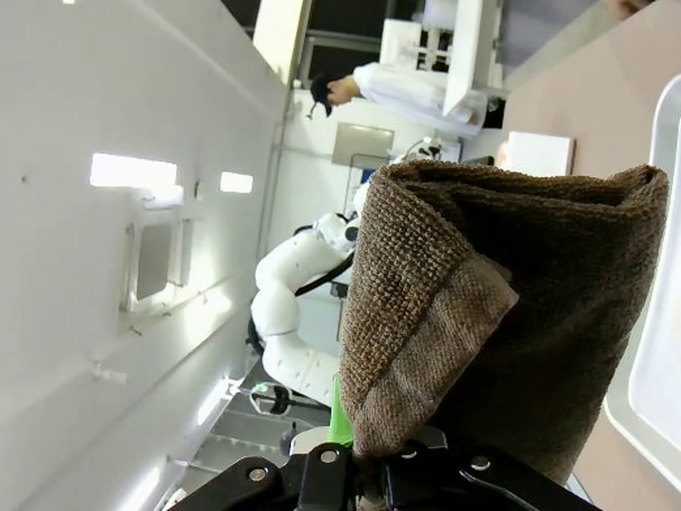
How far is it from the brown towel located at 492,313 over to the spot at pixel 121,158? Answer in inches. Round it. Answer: 112
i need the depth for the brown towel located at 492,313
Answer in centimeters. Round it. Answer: 9
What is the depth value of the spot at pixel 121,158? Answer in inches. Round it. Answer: 101
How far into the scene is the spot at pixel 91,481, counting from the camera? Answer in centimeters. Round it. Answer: 242
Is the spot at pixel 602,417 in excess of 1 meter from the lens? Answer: No.
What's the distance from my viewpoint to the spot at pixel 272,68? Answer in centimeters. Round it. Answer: 520
